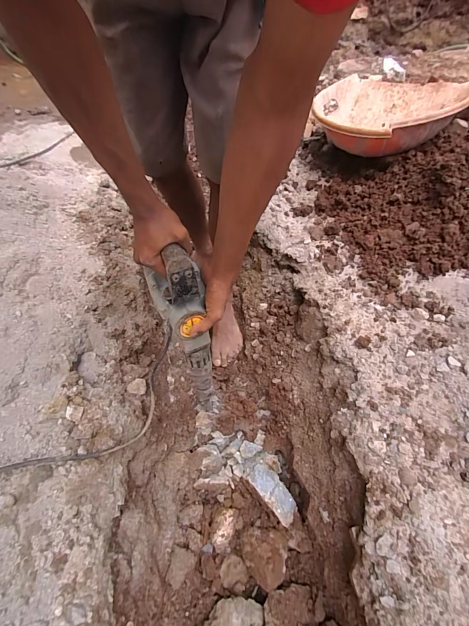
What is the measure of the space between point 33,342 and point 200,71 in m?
0.58

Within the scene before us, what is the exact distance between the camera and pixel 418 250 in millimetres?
701

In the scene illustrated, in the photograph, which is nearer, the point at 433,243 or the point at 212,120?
the point at 212,120

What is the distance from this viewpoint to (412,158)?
78.6 centimetres

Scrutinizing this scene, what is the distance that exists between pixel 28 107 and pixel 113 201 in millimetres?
812

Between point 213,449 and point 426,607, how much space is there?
0.46m

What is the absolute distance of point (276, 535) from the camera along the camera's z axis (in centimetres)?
64.6

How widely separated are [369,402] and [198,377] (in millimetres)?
363

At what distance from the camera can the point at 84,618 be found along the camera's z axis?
447 millimetres

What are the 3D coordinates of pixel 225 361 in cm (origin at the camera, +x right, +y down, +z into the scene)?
(-2.5, 14.1, 83.9)

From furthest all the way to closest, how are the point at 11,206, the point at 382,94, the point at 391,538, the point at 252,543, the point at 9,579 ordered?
1. the point at 382,94
2. the point at 11,206
3. the point at 252,543
4. the point at 391,538
5. the point at 9,579

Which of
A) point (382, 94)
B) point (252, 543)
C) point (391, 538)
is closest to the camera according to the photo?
point (391, 538)

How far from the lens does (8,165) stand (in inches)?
34.24

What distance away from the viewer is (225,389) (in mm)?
800

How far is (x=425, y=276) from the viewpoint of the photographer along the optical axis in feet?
2.24

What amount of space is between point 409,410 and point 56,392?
2.290 feet

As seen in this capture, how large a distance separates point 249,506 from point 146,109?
84.5cm

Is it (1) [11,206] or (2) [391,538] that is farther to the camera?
(1) [11,206]

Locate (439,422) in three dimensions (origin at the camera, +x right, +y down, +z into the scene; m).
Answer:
(0.401, 0.215, 0.569)

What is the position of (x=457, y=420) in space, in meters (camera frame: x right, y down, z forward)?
(0.431, 0.209, 0.563)

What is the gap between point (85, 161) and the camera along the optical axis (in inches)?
40.42

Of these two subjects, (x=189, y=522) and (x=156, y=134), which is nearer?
(x=156, y=134)

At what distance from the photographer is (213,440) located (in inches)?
29.57
